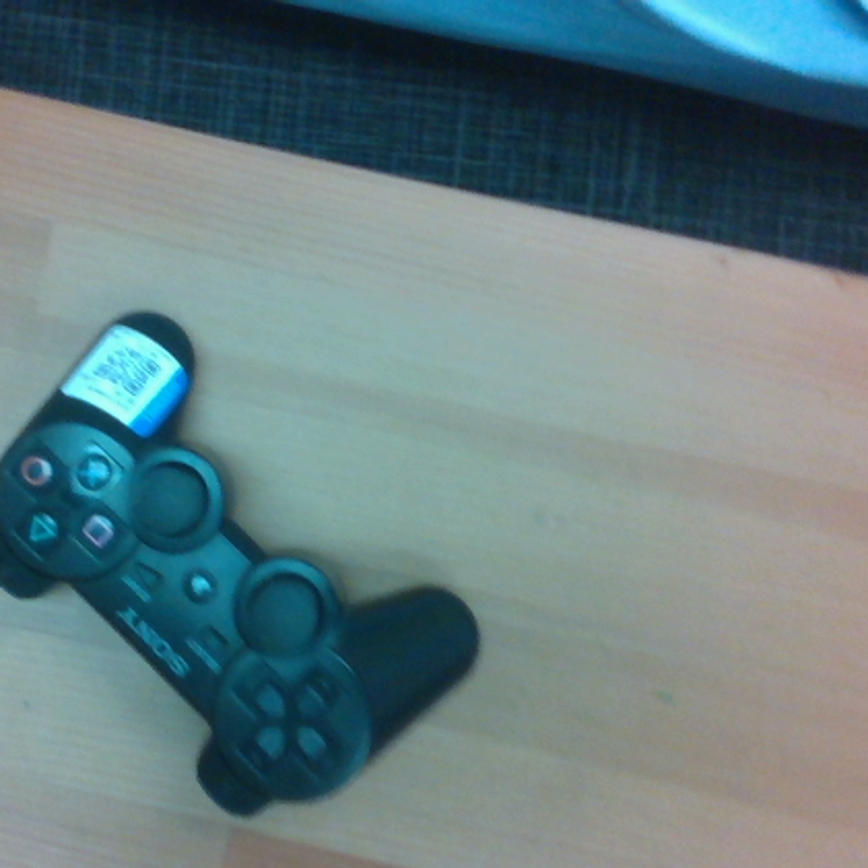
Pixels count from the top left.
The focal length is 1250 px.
Input: Would the horizontal pixel coordinate of the centre be smaller than that of the gamepad?
Output: no
Input: Which side should I shove the gamepad from, left or right, so it slides out of the frame across the more distant side edge?
Output: left
